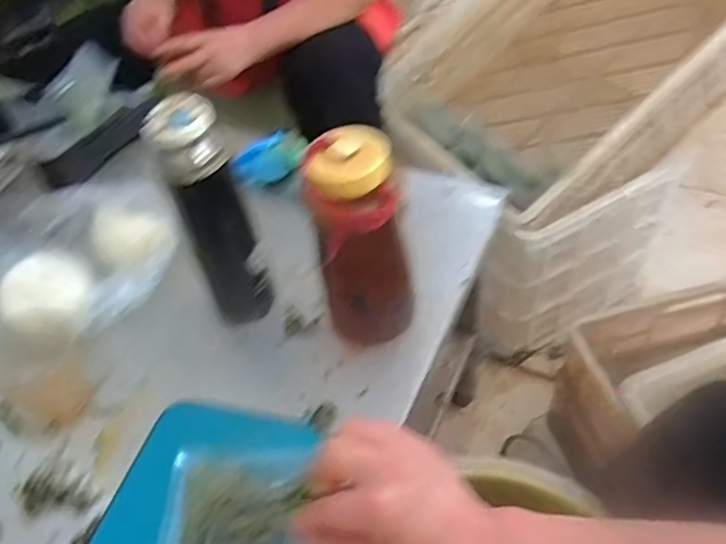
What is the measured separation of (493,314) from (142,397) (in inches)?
23.46

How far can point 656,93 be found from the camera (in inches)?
35.23

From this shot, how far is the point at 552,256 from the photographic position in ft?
3.052

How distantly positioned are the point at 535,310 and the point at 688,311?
0.736 ft

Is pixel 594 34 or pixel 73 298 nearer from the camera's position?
pixel 73 298

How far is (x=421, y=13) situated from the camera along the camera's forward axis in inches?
71.07

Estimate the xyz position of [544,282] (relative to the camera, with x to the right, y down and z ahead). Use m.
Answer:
(0.279, 0.017, 0.946)

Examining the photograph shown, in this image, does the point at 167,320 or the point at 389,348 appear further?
the point at 167,320

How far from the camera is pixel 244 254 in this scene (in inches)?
22.68

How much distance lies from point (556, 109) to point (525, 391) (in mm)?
516

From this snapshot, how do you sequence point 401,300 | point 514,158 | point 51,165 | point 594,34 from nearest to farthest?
point 401,300 → point 51,165 → point 514,158 → point 594,34

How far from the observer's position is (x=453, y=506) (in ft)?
1.180

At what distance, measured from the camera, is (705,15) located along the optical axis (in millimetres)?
1024

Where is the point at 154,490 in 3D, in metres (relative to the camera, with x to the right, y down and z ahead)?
(-0.154, 0.162, 0.454)

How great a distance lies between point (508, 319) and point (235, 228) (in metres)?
0.580

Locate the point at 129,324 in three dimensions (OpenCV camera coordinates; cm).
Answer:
(-23.9, 5.4, 63.0)

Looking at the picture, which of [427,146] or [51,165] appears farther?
[427,146]

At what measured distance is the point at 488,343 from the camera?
3.477 ft

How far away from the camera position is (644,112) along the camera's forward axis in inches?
35.35

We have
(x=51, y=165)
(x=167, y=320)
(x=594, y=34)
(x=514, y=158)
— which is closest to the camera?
(x=167, y=320)

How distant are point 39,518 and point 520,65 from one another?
110.6cm

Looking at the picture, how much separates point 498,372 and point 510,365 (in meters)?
0.035

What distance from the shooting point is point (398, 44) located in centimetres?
184.0
